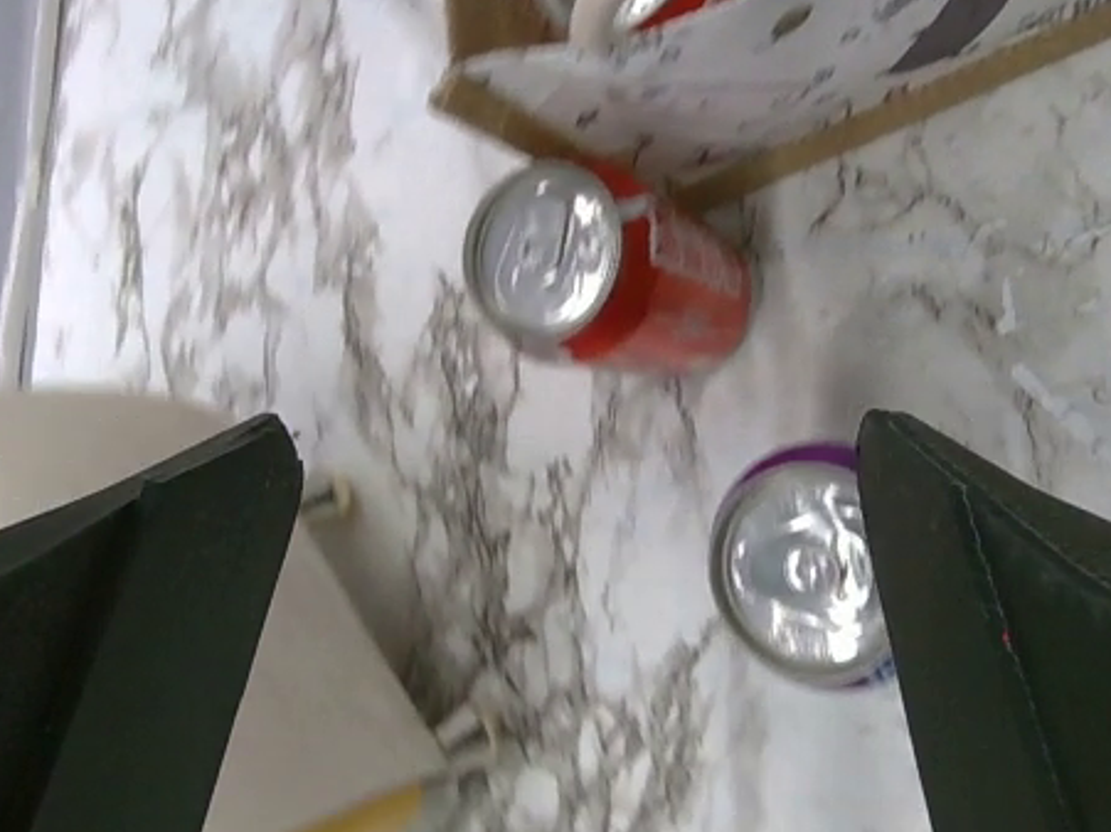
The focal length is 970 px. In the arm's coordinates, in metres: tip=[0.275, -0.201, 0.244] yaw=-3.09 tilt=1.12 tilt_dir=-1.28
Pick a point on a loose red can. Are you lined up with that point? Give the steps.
Loose red can: at (609, 262)
Where the gripper would land, going straight down: (786, 459)
Gap right in the image ≈ -0.048 m
Gap up in the image ≈ 0.058 m
Image right, in the arm's axes = (cos(yaw), sin(yaw)) = (cos(-3.09), sin(-3.09)) = (-0.999, -0.052)
Image up, in the arm's axes = (-sin(yaw), cos(yaw)) = (0.052, -0.999)
Move = gap right * image right + gap up * image up = -0.048 * (-0.999, -0.052) + 0.058 * (0.052, -0.999) = (0.051, -0.055) m
Goal = tip + move = (0.275, -0.201) + (0.051, -0.055) = (0.326, -0.256) m
Length of the move = sqrt(0.051^2 + (-0.055)^2) = 0.075 m
Lined up (within 0.02 m)? 0.075 >= 0.02, so no
